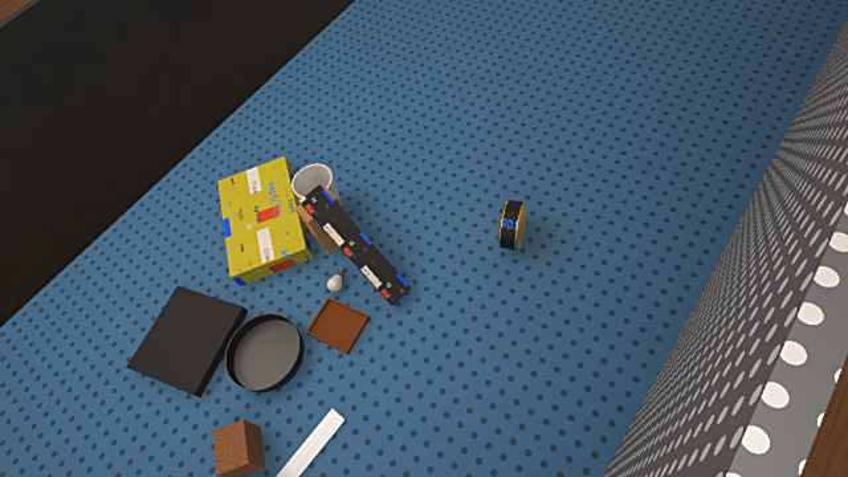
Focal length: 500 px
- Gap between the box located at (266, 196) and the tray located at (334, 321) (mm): 96
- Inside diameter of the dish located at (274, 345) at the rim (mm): 130
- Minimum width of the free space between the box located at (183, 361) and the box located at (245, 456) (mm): 95
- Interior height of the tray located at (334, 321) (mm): 8
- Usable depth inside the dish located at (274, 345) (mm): 24
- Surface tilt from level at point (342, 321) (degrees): 0
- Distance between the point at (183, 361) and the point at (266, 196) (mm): 340
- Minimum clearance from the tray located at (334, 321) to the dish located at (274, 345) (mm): 8
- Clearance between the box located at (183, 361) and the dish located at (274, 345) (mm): 16
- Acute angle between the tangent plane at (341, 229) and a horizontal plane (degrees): 35
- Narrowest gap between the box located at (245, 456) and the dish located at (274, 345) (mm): 51
